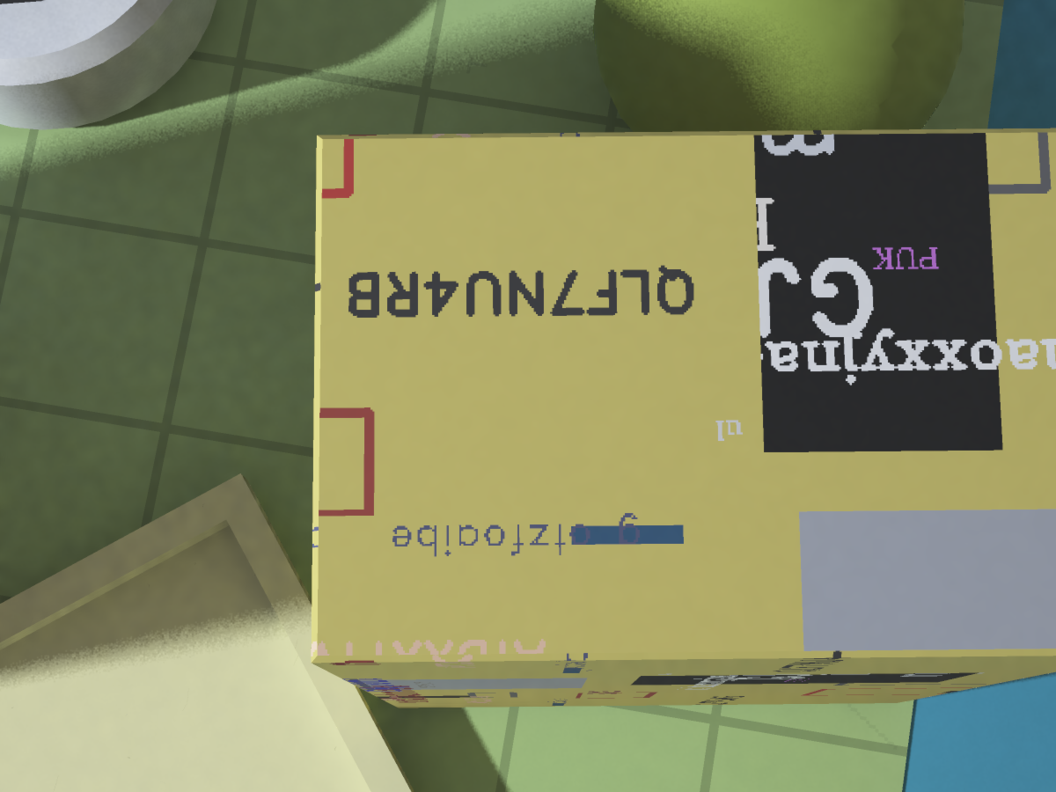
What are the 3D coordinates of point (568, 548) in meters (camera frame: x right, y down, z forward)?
(0.005, 0.018, 0.240)

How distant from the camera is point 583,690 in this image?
12.70 inches

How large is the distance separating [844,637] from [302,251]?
20.5cm

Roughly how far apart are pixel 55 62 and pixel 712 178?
0.184 meters

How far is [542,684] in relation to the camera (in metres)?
0.299

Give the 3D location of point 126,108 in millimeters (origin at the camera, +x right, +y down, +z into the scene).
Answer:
(-83, -60, 416)

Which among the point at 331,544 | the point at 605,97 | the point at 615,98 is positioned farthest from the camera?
the point at 605,97

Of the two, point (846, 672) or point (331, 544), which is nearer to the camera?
point (331, 544)

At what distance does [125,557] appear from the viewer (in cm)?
39.3

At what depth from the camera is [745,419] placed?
0.796ft

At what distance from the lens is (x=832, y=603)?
0.238 m

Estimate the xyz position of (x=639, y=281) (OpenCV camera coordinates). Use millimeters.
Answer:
(14, -14, 246)

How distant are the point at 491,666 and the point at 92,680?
16.9 cm

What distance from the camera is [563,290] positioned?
24.6 centimetres

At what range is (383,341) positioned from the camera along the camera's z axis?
0.802 feet

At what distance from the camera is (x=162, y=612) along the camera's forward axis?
0.398 meters

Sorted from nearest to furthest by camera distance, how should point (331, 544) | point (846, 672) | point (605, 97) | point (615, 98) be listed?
point (331, 544) → point (846, 672) → point (615, 98) → point (605, 97)

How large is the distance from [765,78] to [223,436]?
0.434 ft

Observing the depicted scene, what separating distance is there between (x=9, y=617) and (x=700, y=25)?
17.5 centimetres

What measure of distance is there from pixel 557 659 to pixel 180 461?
0.185 meters

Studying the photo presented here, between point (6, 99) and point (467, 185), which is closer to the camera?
point (467, 185)

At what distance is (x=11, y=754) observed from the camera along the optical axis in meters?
0.393
